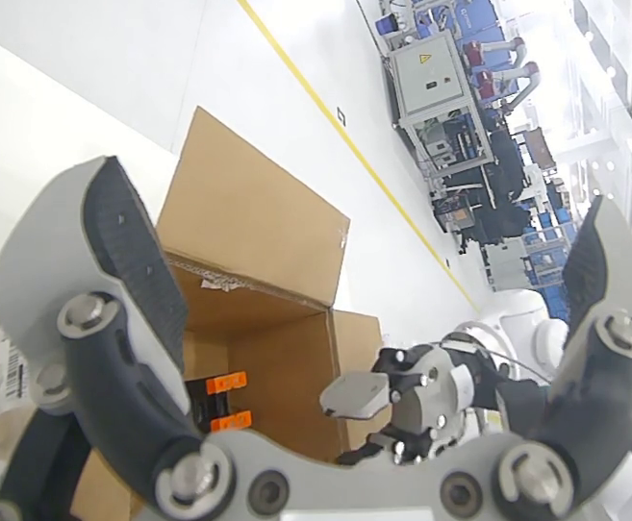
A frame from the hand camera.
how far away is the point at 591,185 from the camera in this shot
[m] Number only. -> 6.14
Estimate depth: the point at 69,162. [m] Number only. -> 0.51
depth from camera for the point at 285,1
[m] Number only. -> 2.84
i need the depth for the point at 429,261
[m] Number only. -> 4.37
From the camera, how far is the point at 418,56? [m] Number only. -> 4.49
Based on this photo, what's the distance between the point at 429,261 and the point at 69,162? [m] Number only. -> 4.09
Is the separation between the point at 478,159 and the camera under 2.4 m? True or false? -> false
